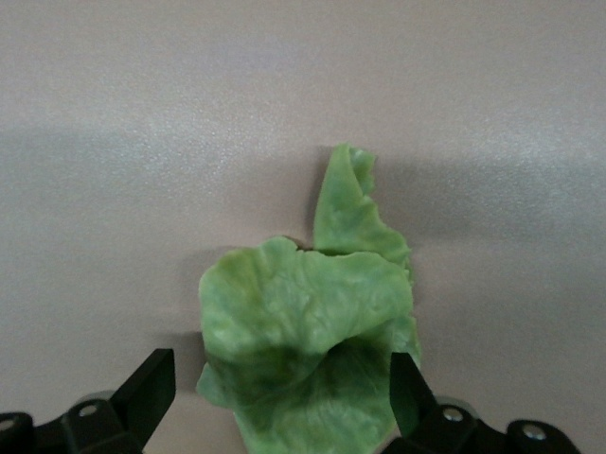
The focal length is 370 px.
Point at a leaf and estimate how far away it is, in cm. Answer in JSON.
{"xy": [308, 331], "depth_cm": 14.0}
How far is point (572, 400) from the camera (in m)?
0.159
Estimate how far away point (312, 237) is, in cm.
15.2
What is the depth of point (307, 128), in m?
0.145
